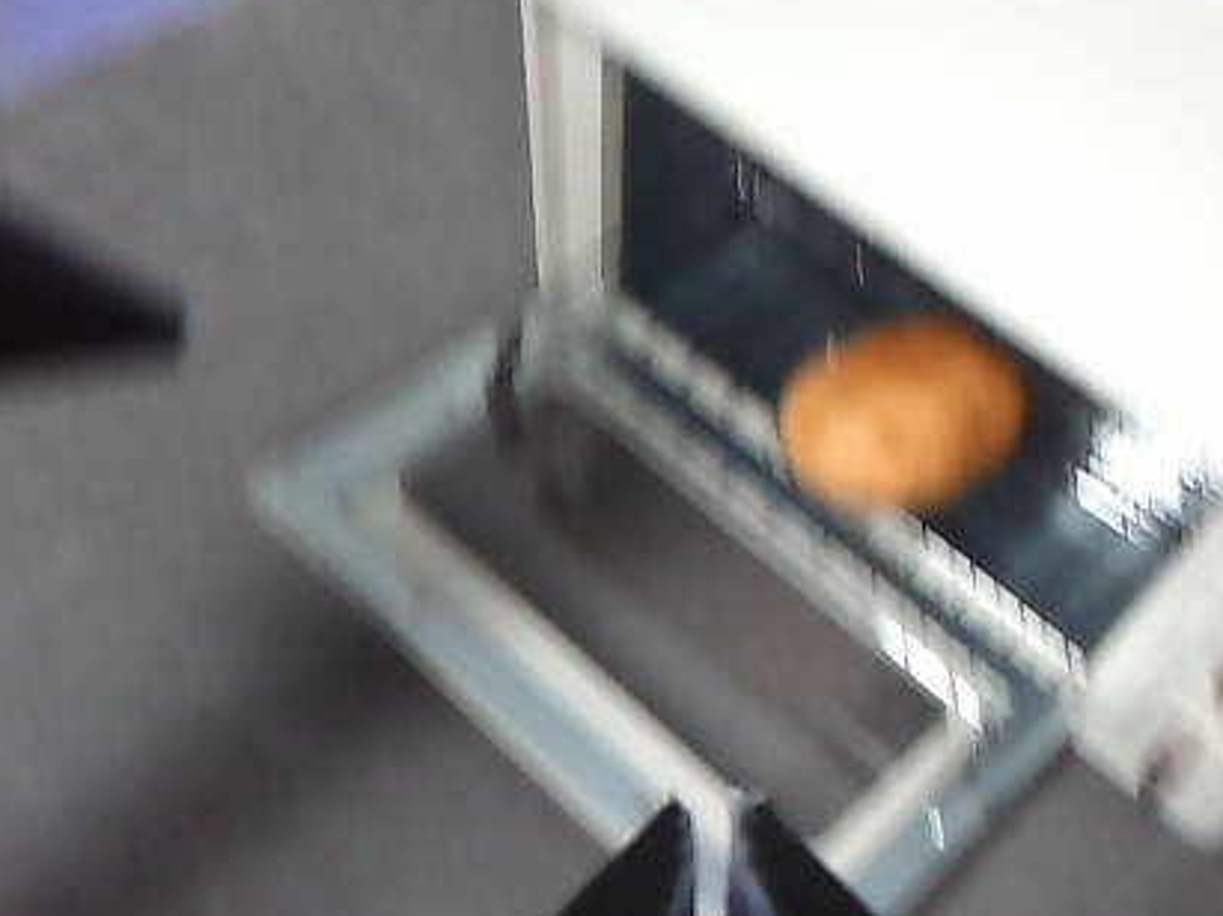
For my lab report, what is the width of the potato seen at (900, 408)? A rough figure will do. 0.09 m.
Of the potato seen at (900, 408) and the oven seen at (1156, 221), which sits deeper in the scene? The potato.
